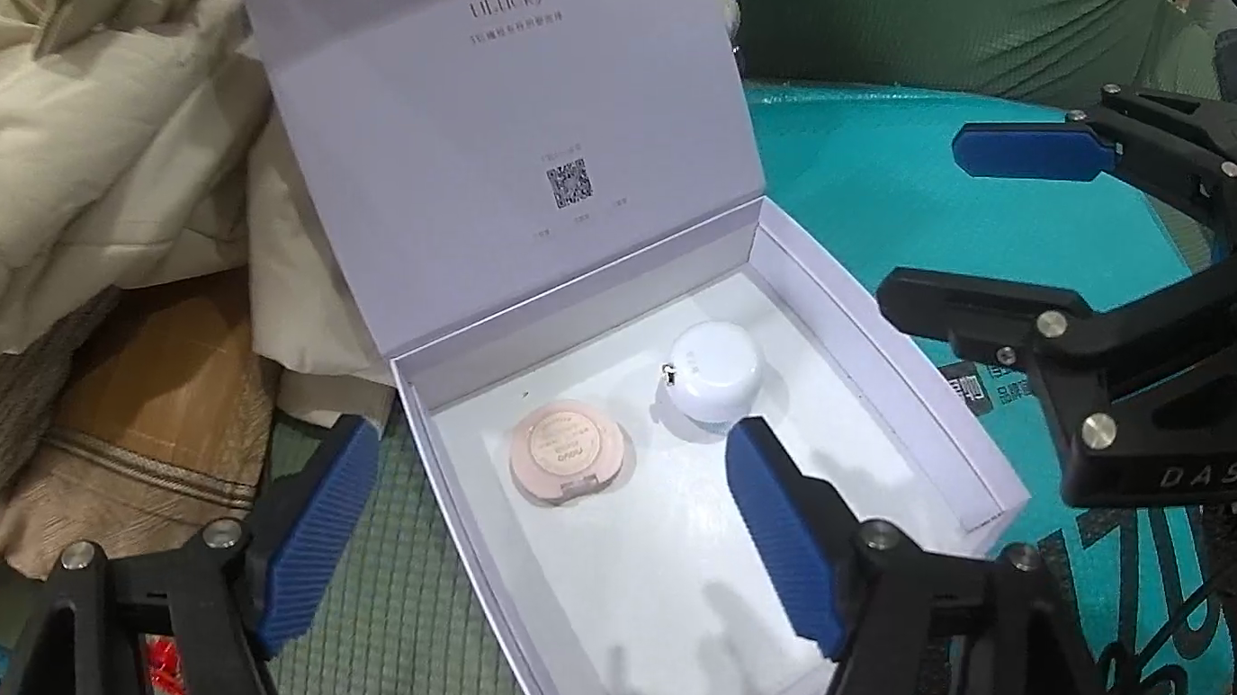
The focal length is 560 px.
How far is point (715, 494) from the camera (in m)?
0.24
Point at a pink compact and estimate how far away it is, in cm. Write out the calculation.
Position in the image: (569, 449)
Endpoints: (511, 468), (620, 431)
Span in pixels = sqrt((620 - 511)^2 + (468 - 431)^2) = 115 px
True span: about 5.5 cm
Depth = focal length * true span / span in pixels = 560 * 5.5 / 115 = 26.8 cm
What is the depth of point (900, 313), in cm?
11.2
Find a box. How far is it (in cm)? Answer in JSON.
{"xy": [483, 3], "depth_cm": 22.2}
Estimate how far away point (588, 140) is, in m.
0.25
